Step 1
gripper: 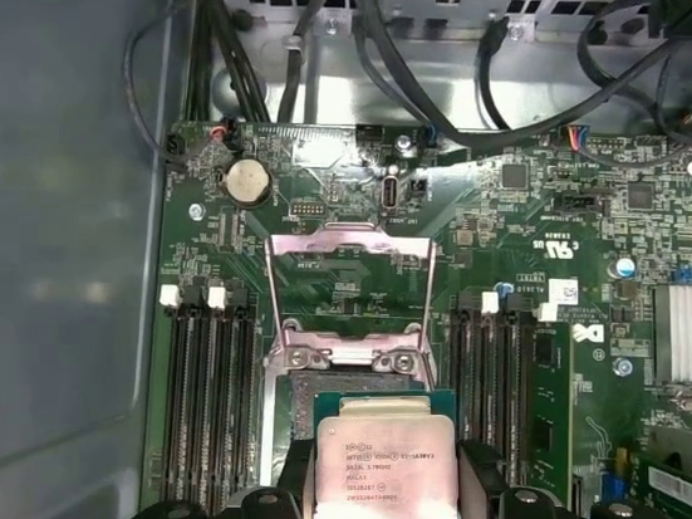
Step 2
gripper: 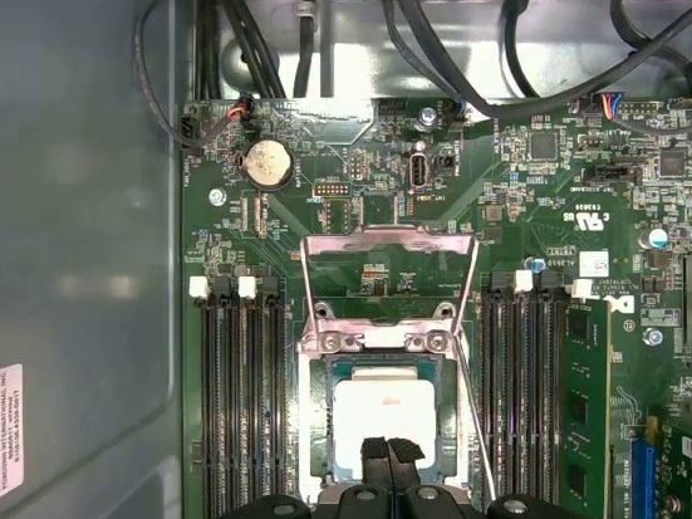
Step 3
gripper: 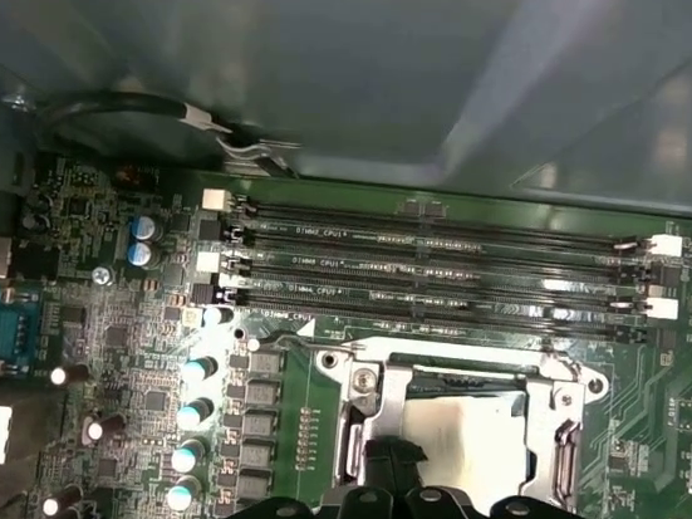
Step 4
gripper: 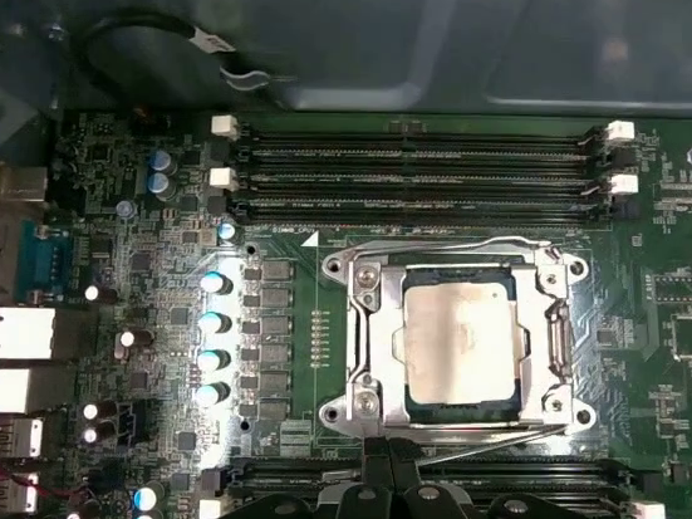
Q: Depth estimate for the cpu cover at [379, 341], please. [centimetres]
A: 18.2 cm
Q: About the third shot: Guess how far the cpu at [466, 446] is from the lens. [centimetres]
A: 16.3 cm
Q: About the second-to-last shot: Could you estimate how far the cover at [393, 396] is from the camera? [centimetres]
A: 16.5 cm
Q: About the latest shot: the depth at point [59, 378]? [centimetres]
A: 17.7 cm
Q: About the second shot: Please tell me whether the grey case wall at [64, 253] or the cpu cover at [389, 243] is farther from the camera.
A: the cpu cover
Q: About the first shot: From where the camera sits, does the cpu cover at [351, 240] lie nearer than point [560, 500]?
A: no
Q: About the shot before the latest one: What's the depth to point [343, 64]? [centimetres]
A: 10.2 cm
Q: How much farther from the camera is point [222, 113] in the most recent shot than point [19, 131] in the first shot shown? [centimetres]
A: 5.9 cm
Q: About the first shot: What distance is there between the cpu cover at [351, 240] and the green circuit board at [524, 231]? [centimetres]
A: 7.9 cm
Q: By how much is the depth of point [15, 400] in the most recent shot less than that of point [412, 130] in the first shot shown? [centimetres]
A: 7.5 cm
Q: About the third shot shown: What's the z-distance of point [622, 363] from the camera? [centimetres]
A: 17.3 cm
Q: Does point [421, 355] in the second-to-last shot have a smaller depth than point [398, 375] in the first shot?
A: yes
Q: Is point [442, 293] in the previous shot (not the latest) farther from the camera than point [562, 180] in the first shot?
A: no
